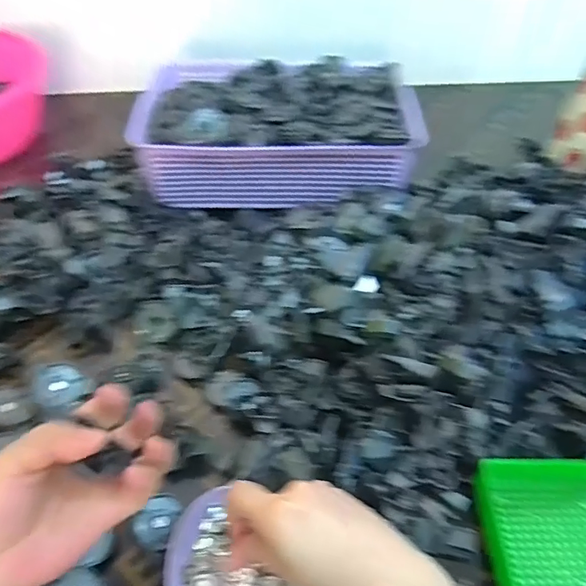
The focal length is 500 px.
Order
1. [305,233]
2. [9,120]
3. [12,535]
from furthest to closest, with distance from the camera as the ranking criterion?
[9,120] > [305,233] > [12,535]

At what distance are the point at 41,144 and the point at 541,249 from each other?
2.222 ft

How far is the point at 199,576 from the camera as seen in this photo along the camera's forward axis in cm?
34.5

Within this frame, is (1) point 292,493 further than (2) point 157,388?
No

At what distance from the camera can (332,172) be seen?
2.075 feet

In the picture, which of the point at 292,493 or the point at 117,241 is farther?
the point at 117,241

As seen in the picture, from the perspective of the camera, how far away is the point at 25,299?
0.519 meters

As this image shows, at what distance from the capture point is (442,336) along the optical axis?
457 mm

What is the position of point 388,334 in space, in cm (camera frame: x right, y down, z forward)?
(8.7, 4.3, 46.8)

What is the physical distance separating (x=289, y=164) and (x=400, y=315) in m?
0.253

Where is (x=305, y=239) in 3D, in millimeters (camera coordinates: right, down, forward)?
(12, -50, 555)

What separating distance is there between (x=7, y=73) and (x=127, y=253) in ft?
1.131

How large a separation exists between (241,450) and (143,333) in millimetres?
170

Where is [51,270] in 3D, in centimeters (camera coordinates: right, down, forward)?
(-26.0, -1.9, 54.0)

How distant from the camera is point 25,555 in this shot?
0.793ft

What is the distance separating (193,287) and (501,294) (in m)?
0.293

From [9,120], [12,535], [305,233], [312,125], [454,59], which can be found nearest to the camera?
[12,535]

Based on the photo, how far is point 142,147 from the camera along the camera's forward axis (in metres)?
0.605

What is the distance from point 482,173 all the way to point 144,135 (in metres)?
0.393

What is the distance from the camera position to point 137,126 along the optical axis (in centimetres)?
62.8

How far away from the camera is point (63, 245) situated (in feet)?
1.872

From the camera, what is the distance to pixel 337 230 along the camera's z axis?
0.548 metres

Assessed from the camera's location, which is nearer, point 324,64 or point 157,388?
point 157,388
